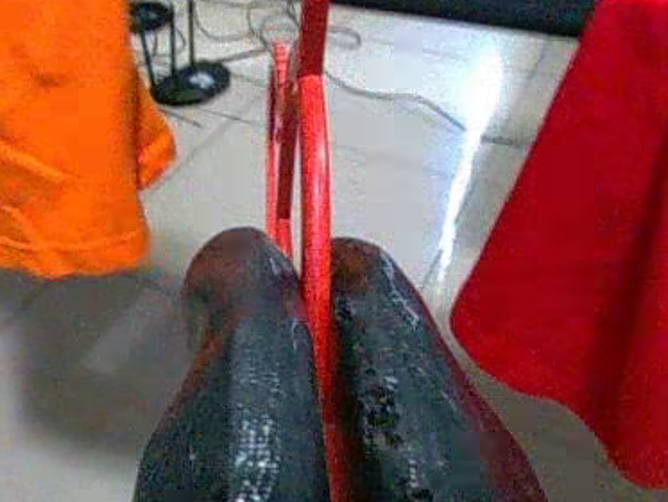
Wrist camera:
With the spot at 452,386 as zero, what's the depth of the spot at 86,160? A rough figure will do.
Roughly 0.34 m.
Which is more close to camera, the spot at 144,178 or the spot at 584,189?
The spot at 584,189 is in front.
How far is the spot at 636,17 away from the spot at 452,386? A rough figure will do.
0.28 m or so.
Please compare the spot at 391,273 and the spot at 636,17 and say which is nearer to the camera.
Pretty sure it's the spot at 391,273.
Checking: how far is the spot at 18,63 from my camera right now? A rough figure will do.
Maybe 0.37 m.
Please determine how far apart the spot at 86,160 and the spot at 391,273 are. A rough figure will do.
0.36 m or so.
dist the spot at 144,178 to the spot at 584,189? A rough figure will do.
0.25 m
